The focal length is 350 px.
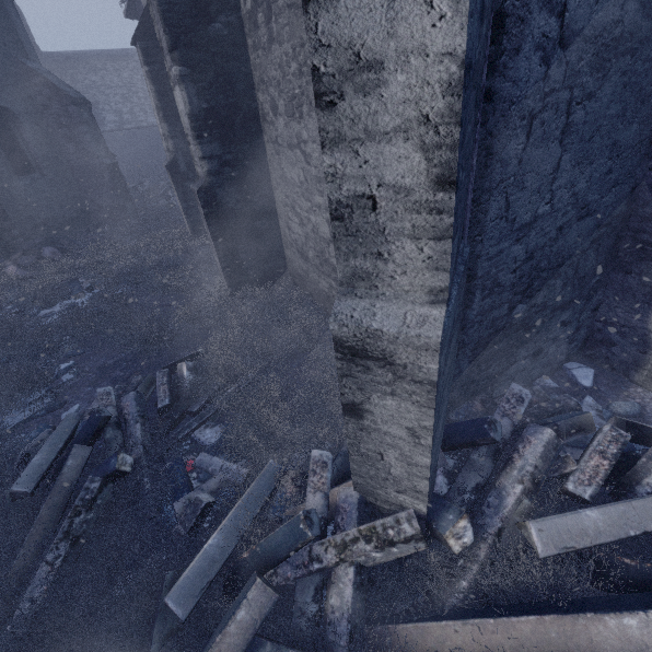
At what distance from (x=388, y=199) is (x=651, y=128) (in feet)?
11.0

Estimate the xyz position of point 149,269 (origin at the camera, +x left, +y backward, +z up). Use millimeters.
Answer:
(4114, -8295, 1311)

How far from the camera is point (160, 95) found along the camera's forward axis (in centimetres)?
829

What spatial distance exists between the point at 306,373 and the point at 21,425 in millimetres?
3941

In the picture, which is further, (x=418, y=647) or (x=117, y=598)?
(x=117, y=598)

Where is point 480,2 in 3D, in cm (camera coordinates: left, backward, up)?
(-62, -140, 130)

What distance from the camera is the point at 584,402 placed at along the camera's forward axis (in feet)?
13.1

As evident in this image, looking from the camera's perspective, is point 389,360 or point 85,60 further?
point 85,60

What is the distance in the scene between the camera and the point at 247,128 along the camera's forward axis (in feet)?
18.3

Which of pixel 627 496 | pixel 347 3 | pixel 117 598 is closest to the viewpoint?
pixel 347 3

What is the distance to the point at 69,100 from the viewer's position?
10.8m

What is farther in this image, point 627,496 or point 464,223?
point 627,496

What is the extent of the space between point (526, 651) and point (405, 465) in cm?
123

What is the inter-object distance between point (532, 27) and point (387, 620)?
13.1 feet

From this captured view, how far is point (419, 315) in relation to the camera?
1.77 meters

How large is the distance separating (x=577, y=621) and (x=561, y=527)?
1.98 feet

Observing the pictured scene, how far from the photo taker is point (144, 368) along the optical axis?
568 cm

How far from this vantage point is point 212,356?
5154mm

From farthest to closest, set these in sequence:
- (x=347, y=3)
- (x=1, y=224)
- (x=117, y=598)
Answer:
(x=1, y=224) → (x=117, y=598) → (x=347, y=3)

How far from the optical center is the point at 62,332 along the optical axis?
21.3 ft

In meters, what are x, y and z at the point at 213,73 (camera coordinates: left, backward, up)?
(1.59, -5.06, 3.58)

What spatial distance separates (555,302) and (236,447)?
3867mm

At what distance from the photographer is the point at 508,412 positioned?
3.39m
